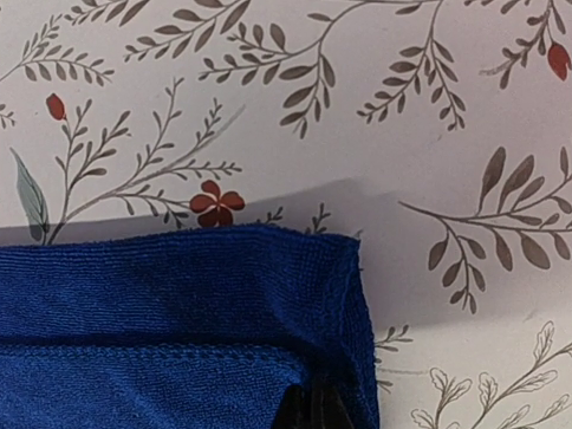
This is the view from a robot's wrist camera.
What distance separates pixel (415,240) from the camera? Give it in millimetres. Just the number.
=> 106
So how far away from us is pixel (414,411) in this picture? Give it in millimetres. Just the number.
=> 115
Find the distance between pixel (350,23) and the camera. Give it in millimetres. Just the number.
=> 98
